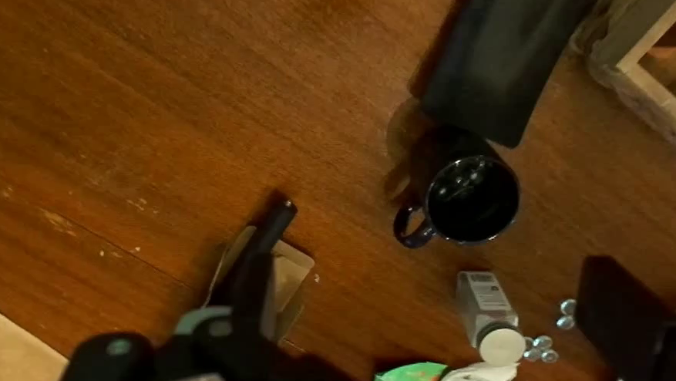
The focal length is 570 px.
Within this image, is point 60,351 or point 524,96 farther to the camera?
point 60,351

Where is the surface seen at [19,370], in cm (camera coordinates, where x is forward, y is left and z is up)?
(65.6, 38.1, -21.6)

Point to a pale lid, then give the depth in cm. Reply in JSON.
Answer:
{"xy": [501, 346], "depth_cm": 52.3}

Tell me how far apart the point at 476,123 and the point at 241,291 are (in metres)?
0.421

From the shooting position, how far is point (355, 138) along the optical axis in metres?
0.557

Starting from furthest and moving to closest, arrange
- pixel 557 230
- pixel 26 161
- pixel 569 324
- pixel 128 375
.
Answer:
pixel 569 324 → pixel 557 230 → pixel 26 161 → pixel 128 375

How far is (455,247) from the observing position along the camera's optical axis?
0.606 metres

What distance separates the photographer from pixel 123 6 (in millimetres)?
504

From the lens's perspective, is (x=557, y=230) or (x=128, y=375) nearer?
(x=128, y=375)

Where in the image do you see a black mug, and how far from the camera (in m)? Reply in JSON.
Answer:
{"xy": [472, 200], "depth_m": 0.522}

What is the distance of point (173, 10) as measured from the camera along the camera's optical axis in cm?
50.7

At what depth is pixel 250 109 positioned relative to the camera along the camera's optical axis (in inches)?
21.37

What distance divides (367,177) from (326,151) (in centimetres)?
5.0

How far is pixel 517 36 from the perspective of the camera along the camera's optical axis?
1.633 ft

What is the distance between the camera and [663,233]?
60.2 centimetres

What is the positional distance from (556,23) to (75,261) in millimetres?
530

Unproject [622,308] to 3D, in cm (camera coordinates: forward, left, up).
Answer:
(13.8, -6.9, -2.9)

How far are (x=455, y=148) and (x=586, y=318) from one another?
33.9 centimetres

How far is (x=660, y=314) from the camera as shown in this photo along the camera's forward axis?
12.7 centimetres
